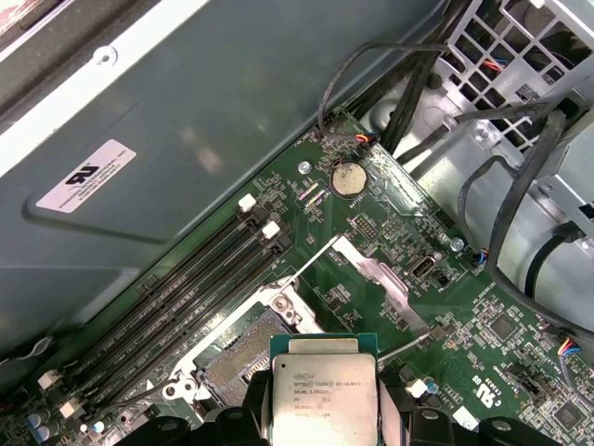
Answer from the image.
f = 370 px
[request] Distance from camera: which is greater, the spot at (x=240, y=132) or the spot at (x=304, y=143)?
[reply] the spot at (x=304, y=143)
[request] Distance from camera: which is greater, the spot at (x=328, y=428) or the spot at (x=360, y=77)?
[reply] the spot at (x=360, y=77)
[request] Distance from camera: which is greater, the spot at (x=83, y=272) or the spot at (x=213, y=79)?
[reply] the spot at (x=83, y=272)
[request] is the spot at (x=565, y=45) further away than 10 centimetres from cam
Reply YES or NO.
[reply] YES
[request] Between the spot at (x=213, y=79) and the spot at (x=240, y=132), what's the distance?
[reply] 4.8 centimetres
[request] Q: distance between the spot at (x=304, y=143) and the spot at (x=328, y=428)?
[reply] 15.4 centimetres
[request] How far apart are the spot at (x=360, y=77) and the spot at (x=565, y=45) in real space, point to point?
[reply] 10.1 centimetres
